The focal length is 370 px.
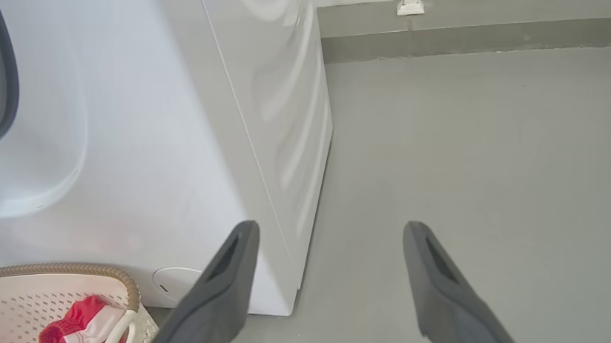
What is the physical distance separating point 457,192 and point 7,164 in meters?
0.580

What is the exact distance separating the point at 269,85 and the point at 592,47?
86.6 centimetres

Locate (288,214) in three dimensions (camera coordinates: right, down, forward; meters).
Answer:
(-0.020, 0.050, 0.430)

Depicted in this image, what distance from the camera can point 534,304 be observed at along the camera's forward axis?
16.52 inches

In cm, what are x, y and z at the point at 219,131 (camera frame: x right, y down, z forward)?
(-6.4, -3.0, 27.0)

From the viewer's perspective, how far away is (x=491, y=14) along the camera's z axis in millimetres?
879

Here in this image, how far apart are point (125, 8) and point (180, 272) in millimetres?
298

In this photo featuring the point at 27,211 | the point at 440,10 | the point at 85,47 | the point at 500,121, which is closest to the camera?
the point at 85,47

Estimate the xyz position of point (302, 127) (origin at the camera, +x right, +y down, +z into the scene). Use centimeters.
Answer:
(-0.4, -5.9, 48.7)

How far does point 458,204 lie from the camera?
55.3 centimetres

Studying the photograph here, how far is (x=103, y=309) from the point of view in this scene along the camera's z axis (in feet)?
1.436

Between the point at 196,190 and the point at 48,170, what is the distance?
160mm

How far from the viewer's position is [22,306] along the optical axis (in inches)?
18.99

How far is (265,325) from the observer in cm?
46.8

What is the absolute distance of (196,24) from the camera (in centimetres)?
23.9

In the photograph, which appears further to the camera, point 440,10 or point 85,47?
point 440,10

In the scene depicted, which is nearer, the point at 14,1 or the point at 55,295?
the point at 14,1

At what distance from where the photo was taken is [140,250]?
0.393 m

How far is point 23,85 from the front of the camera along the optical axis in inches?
11.23

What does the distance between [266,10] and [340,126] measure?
16.71 inches

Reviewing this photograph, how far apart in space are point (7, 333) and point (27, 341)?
0.028 metres

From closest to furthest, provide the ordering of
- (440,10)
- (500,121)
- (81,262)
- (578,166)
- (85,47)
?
(85,47) < (81,262) < (578,166) < (500,121) < (440,10)

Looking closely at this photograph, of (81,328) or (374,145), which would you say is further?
(374,145)
